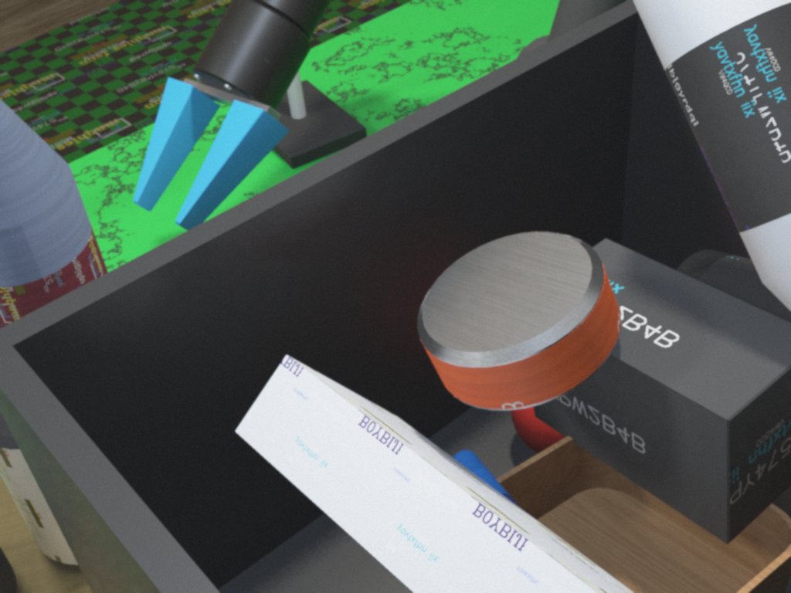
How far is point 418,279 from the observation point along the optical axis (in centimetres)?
54.4

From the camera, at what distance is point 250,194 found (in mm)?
849

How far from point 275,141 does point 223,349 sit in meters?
0.23

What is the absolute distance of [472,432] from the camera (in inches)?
24.65

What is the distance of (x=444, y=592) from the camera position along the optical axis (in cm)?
34.2

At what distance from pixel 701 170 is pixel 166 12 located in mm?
2616

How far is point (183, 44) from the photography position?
277.9 cm

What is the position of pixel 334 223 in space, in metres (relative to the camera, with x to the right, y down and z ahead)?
(-0.029, -0.035, 0.482)

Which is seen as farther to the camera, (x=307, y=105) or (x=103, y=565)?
(x=307, y=105)

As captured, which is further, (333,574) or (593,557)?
(333,574)

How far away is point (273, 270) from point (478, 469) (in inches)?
5.21

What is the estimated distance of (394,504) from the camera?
366mm

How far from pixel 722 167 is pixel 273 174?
1.702 feet

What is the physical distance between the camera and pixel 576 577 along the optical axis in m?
0.32

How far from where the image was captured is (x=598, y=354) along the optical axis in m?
0.42

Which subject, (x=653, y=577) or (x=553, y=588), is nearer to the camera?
(x=553, y=588)

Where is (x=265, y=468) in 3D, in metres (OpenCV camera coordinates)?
(-0.069, 0.091, 0.534)
